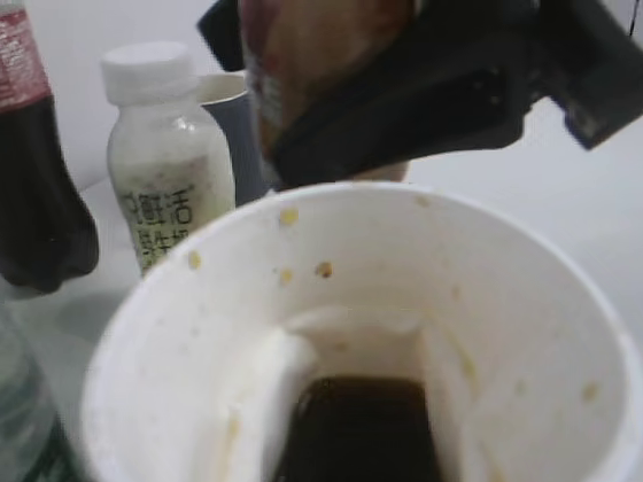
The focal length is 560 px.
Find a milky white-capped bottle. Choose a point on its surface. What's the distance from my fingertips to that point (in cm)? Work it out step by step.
Where the fingertips would meet: at (348, 421), depth ≈ 12.0 cm
Milky white-capped bottle: at (167, 160), depth ≈ 24.8 cm
Forward = object depth - fingertip depth = 24.8 - 12.0 = 12.8 cm
Right of the fingertips ≈ -7.6 cm
Down from the fingertips ≈ -7.7 cm
Straight-line distance = √(forward² + right² + down²) = √(12.8² + (-7.6)² + (-7.7)²) = 16.8 cm
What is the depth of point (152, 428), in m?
0.078
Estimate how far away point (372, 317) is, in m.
0.109
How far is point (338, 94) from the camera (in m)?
0.141
